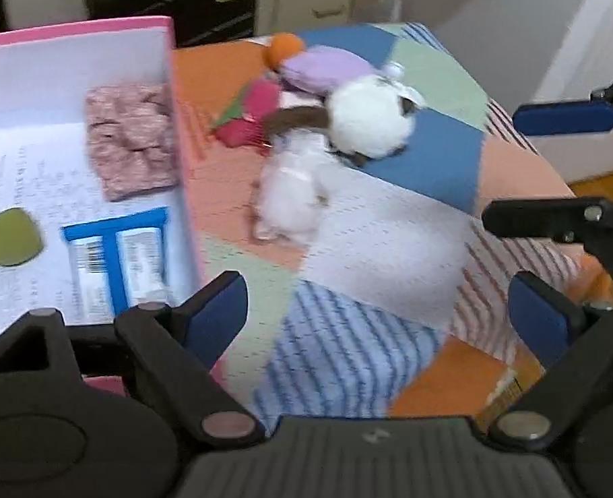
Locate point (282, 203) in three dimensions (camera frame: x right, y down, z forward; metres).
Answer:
(-0.017, -0.032, 0.358)

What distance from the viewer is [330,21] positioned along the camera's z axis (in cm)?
136.9

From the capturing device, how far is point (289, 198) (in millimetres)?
360

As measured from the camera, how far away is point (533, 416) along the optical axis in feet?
0.204

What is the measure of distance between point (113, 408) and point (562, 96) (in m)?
1.143

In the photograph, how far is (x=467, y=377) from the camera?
1.180ft

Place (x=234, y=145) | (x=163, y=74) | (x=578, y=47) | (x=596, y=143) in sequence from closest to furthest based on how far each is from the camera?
1. (x=163, y=74)
2. (x=234, y=145)
3. (x=578, y=47)
4. (x=596, y=143)

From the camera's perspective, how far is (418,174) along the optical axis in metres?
0.450

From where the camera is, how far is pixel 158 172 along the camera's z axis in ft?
1.237

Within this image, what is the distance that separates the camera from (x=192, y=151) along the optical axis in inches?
17.03

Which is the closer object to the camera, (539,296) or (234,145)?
(539,296)

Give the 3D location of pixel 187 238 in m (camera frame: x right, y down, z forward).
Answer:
(-0.084, -0.005, 0.351)

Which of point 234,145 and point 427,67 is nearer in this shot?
point 234,145

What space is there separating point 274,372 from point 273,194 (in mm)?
125

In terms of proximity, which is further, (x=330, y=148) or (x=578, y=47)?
(x=578, y=47)

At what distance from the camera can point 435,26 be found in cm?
118.5

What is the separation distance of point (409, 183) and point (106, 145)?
0.265 m

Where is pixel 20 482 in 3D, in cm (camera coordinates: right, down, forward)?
(-3.6, 3.0, 5.0)

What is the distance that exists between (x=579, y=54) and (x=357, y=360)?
2.866 feet

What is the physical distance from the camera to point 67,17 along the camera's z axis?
3.192 ft

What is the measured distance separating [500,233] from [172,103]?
244 mm

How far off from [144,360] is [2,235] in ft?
1.014

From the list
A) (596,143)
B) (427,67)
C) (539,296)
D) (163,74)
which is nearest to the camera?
(539,296)
